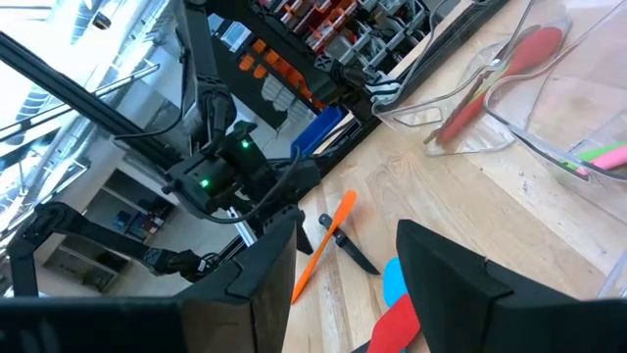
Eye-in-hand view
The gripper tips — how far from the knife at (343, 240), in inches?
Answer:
15.2
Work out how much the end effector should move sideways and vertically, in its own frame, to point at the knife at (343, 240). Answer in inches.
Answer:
1.3 to the right, 8.1 down
